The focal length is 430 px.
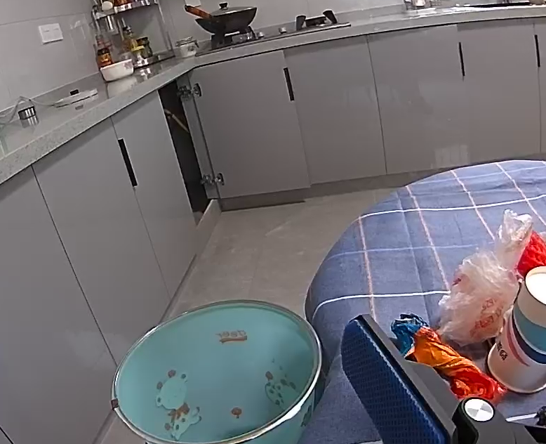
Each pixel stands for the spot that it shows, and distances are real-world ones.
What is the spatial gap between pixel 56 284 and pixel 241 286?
0.84m

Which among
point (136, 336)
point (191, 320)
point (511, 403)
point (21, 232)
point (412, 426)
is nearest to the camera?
point (412, 426)

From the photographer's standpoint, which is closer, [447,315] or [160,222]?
[447,315]

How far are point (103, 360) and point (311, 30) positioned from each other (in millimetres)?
1603

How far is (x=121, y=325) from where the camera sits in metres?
1.13

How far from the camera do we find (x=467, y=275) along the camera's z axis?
365 millimetres

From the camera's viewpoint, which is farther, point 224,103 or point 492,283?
point 224,103

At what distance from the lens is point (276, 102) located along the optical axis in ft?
6.41

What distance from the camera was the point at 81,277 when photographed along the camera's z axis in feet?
3.15

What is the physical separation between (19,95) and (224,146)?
0.99m

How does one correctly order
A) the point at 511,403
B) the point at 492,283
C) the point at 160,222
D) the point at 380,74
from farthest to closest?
the point at 380,74 → the point at 160,222 → the point at 492,283 → the point at 511,403

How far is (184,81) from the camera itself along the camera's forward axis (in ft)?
6.35

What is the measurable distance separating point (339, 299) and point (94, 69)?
211.0 cm

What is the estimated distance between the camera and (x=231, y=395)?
58.2 centimetres

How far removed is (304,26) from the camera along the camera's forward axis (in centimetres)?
197.5

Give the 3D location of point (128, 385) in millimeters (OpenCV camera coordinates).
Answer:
(-157, 190, 453)

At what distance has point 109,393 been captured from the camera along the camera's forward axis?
3.384 ft

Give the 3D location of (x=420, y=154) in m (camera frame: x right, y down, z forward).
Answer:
(0.727, -0.308, 2.011)

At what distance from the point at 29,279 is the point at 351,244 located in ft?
2.07

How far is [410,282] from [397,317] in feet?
0.21

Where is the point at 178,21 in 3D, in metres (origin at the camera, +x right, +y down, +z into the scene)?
(-0.511, -1.176, 2.309)

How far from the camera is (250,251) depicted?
72.37 inches

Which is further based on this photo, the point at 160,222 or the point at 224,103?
the point at 224,103
